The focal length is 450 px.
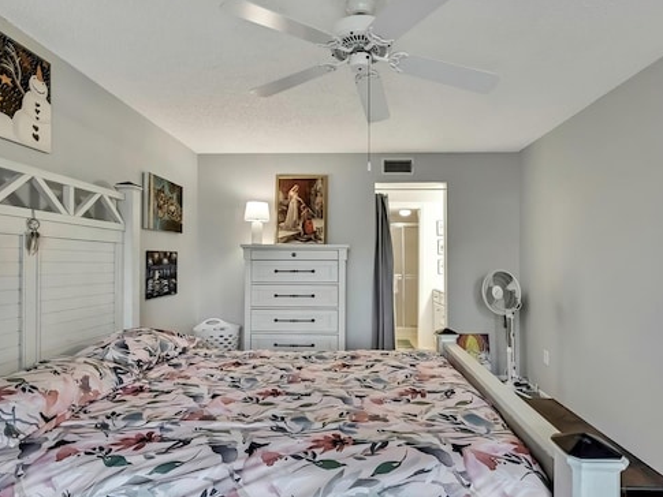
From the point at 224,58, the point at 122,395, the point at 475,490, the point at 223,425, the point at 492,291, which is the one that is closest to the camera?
the point at 475,490

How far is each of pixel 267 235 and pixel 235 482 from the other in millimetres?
3375

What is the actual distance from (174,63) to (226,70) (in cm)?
27

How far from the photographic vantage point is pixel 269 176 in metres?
4.56

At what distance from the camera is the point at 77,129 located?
101 inches

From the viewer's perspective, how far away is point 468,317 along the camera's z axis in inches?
174

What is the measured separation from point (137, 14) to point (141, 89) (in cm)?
92

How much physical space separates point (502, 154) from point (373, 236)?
1.51 metres

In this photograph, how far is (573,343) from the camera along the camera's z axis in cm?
338

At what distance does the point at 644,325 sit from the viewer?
2.51m

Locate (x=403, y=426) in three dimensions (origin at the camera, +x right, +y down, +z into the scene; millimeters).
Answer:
(252, 617, 1548)

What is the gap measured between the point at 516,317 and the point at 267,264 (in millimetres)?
2472

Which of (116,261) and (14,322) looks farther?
(116,261)

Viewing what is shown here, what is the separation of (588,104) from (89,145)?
3225mm

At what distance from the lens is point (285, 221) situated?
4515 mm

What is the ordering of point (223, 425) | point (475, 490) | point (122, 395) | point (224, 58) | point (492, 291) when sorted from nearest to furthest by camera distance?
1. point (475, 490)
2. point (223, 425)
3. point (122, 395)
4. point (224, 58)
5. point (492, 291)

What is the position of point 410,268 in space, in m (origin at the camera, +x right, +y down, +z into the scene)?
(1.26, 0.32, 7.11)

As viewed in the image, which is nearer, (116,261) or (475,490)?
(475,490)

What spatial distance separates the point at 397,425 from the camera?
1564 millimetres

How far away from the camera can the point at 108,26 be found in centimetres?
210

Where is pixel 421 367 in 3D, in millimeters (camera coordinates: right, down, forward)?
(472, 624, 2335)

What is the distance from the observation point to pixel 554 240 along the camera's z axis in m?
3.71

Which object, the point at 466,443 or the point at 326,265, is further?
the point at 326,265
